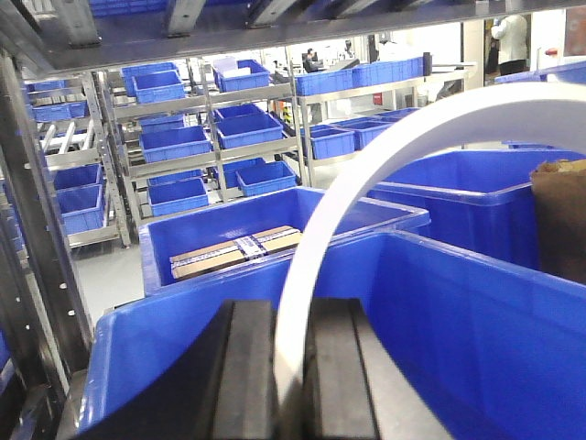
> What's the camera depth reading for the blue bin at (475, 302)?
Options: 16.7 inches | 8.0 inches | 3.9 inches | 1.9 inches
16.7 inches
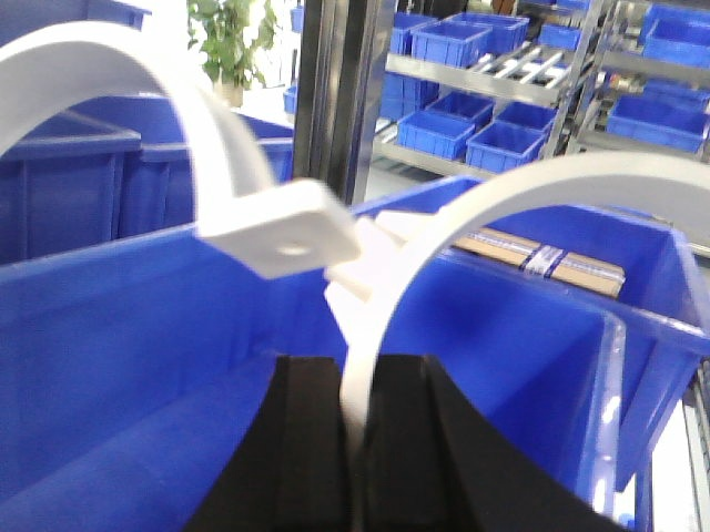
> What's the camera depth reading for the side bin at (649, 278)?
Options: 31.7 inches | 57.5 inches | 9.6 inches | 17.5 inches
31.7 inches
